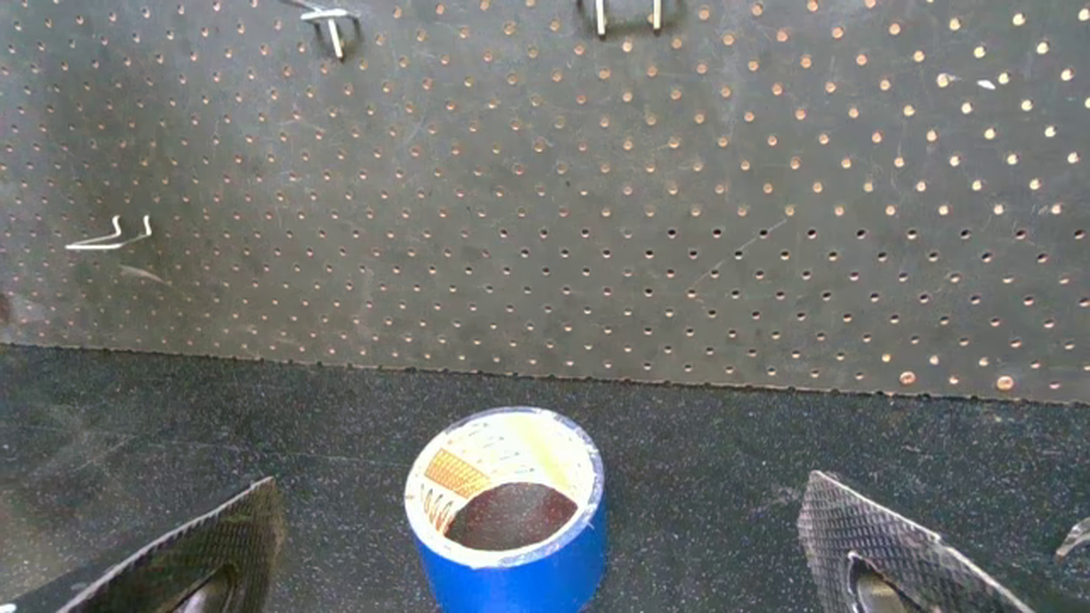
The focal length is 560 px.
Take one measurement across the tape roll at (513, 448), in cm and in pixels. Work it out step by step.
True size ≈ 8.3 cm
Edges: (406, 509), (603, 509)
Apparent size = 603 - 406 = 197 px
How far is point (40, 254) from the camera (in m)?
0.45
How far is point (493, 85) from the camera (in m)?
0.32
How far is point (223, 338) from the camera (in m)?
0.44
